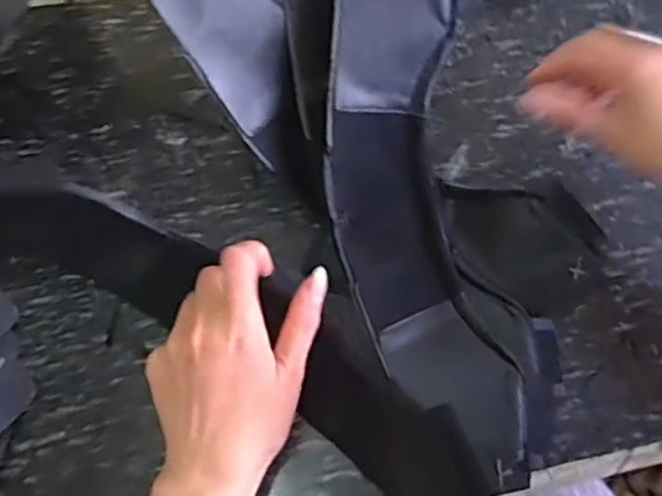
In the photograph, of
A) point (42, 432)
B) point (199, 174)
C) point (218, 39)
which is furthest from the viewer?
point (199, 174)

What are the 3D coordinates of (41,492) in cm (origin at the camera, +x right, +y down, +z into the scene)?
(-17.0, 14.4, 42.3)

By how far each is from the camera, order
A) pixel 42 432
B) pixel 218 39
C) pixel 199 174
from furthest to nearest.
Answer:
pixel 199 174
pixel 42 432
pixel 218 39

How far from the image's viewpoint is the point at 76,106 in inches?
20.01

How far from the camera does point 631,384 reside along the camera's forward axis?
436 millimetres

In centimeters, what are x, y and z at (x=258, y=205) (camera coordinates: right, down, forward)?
(-5.1, -3.0, 48.1)

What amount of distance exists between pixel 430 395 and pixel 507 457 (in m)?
0.06

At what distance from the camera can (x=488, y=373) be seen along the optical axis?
0.41 m

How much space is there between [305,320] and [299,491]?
0.375 ft

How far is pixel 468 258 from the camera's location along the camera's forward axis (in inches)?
17.86

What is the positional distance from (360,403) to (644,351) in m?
0.20

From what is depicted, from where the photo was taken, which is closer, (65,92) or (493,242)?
(493,242)

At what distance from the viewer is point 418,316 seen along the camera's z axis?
42.8 centimetres

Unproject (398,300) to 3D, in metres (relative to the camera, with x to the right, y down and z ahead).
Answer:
(0.043, 0.033, 0.429)

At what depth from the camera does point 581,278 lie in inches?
17.19

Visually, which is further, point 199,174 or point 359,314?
point 199,174

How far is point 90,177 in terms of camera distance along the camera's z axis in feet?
1.59

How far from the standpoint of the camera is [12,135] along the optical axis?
49.9 centimetres

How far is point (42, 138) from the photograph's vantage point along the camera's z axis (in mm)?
497

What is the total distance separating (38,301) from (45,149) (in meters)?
0.11

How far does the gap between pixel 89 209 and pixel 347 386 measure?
179 mm

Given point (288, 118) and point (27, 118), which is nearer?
point (288, 118)

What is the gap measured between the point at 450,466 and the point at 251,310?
133 mm
